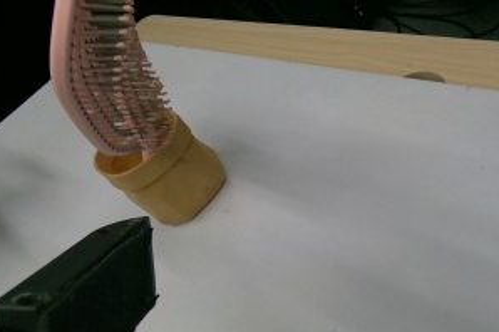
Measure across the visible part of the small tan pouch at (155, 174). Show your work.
Actual size ≈ 7.2 cm
Edges: (130, 200), (193, 137)
Apparent size = √((193 − 130)² + (200 − 137)²) = 89 px
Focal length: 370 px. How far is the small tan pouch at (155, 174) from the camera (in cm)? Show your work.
Depth = focal length × actual size / apparent size = 370 × 7.2 / 89 = 29.9 cm
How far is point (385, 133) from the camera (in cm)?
31.7
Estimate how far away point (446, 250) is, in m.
0.243
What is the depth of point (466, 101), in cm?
31.0
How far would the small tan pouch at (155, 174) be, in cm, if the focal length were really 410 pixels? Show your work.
Depth = focal length × actual size / apparent size = 410 × 7.2 / 89 = 33.2 cm
